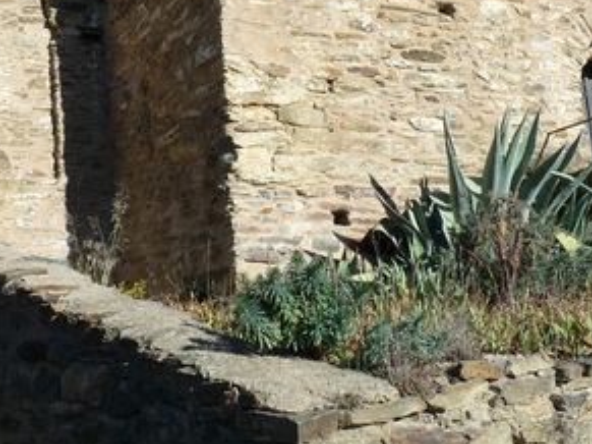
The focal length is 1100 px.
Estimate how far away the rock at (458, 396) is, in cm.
558.6
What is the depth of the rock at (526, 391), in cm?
592.6
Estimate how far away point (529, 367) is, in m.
6.027
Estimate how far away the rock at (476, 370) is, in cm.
577.1
